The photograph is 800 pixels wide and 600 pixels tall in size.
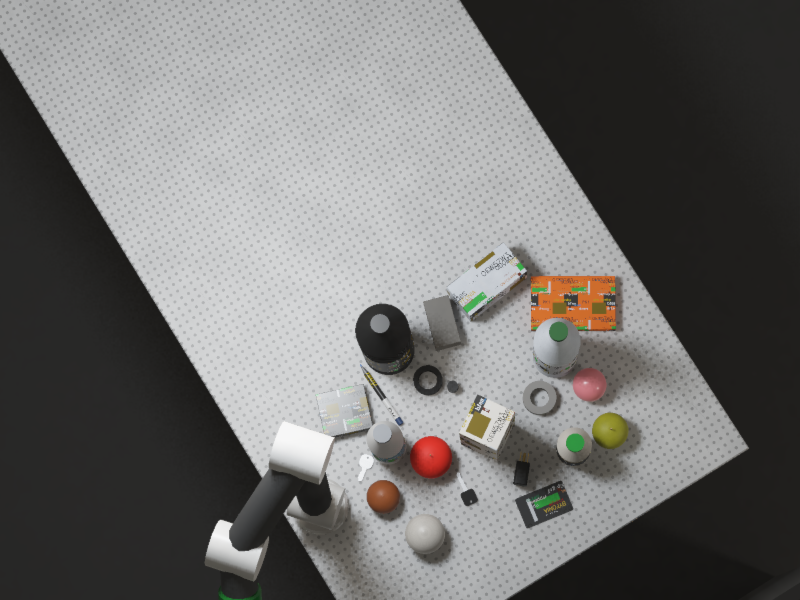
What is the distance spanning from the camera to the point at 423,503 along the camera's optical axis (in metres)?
4.24

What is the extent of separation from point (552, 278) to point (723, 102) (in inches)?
40.30

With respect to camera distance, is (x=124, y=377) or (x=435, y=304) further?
(x=124, y=377)

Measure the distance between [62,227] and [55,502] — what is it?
1.845 feet

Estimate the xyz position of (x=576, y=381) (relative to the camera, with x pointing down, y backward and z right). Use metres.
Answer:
(0.136, -4.216, 0.295)

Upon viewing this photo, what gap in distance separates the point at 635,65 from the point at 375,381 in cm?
120.1

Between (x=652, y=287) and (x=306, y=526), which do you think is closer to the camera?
(x=306, y=526)

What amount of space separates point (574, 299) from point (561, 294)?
0.02 m

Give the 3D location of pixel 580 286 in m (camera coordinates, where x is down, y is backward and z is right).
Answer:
(-0.023, -4.265, 0.306)

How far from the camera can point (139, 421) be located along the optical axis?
508.7 cm

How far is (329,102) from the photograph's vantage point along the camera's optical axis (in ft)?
14.28

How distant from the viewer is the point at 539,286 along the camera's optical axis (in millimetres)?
4268

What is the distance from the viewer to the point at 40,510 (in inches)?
199.51

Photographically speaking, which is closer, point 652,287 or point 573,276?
point 573,276

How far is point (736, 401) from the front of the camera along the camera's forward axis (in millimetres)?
5044

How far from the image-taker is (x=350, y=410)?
4240 mm

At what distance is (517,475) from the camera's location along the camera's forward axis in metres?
4.21
